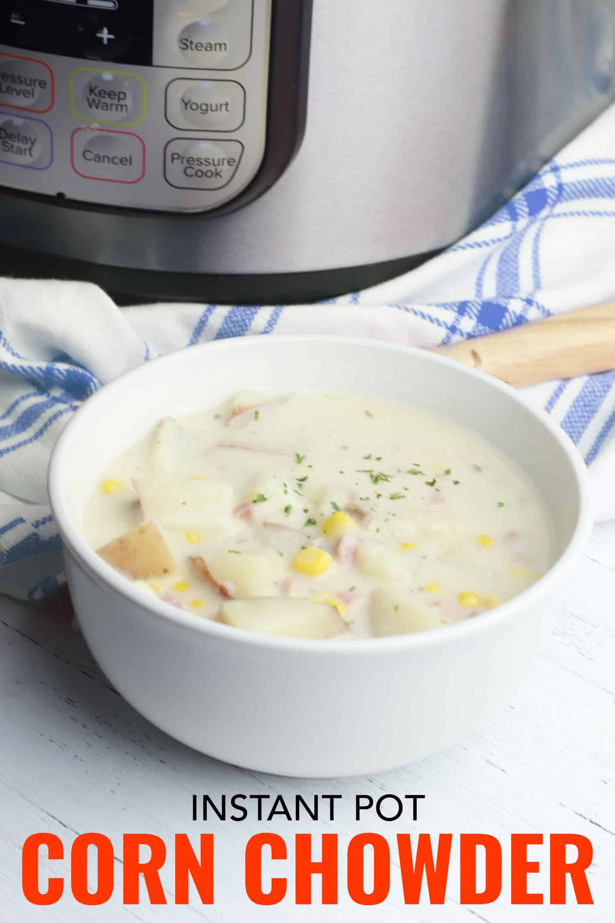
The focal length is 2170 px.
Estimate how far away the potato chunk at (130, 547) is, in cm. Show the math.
Opposite edges: (107, 563), (161, 533)
True span ≈ 1.6 cm
Span in pixels = sqrt((161 - 107)^2 + (563 - 533)^2) = 62 px
Depth = focal length * true span / span in pixels = 2170 * 1.6 / 62 = 56.0 cm
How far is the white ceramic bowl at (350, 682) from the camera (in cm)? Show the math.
Opposite edges: (50, 509), (589, 509)
True span ≈ 13.5 cm
Span in pixels = 589 - 50 = 539 px
Depth = focal length * true span / span in pixels = 2170 * 13.5 / 539 = 54.4 cm
